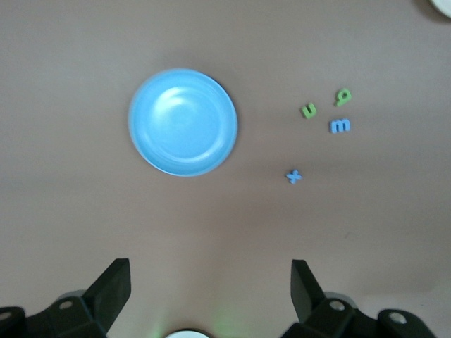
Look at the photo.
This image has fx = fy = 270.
how much do i slide the jaws over and up or down so they're lined up on the blue plate located at column 184, row 124
Answer in a sentence.
Answer: Adjust 7.5 cm left and 12.1 cm up.
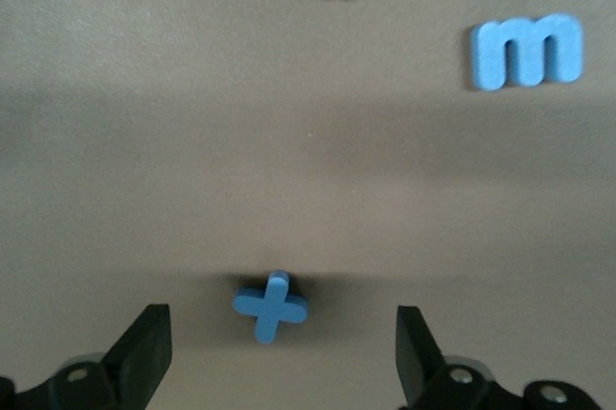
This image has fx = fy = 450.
how much do i slide the jaws over and up or down so they're lined up on the small blue cross-shaped letter located at column 273, row 306
Answer in a sentence.
Answer: Adjust 0.5 cm left and 0.7 cm up.
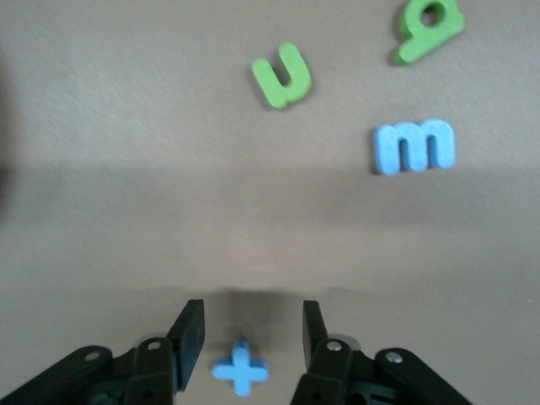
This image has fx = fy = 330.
how much do i slide the jaws over and up or down so they're lined up on the green u-shaped letter located at column 280, row 94
Answer in a sentence.
Answer: Adjust 1.4 cm right and 11.5 cm up.
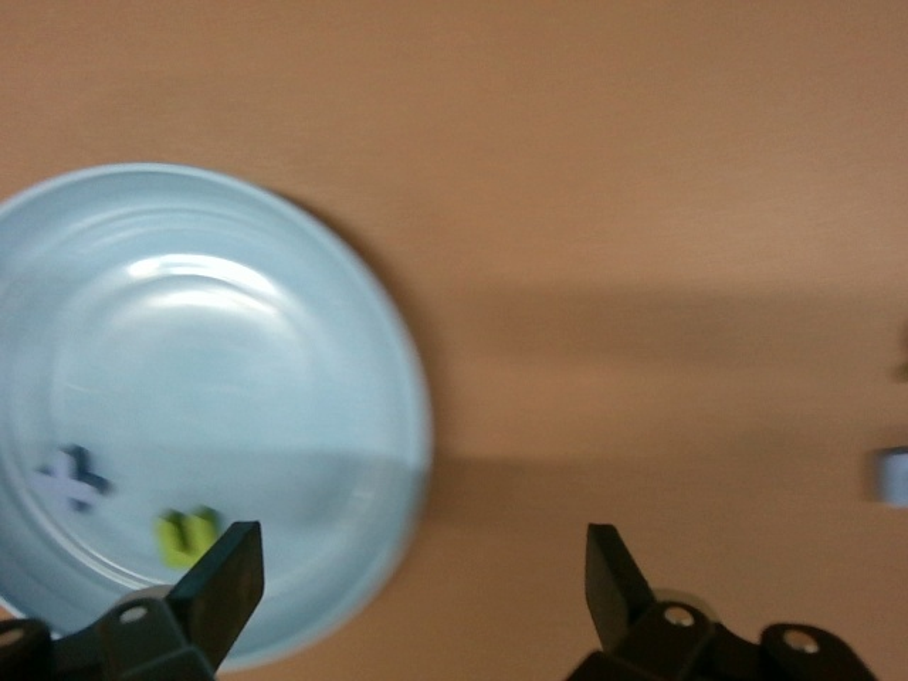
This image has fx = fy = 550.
how much do i slide the jaws over and up or down so they're lined up on the blue plate located at column 196, row 336
Answer in a sentence.
Answer: Adjust 9.7 cm left and 6.1 cm up.
